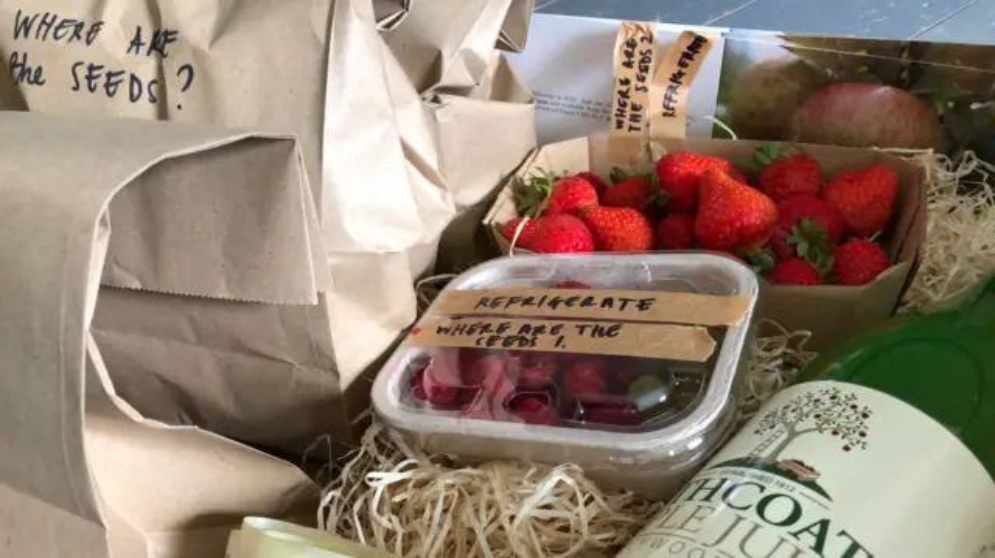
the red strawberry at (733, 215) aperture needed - 3.6 centimeters
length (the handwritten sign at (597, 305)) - 12.1 centimeters
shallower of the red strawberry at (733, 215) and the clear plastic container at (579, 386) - the clear plastic container
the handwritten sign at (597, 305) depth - 56.3 centimeters
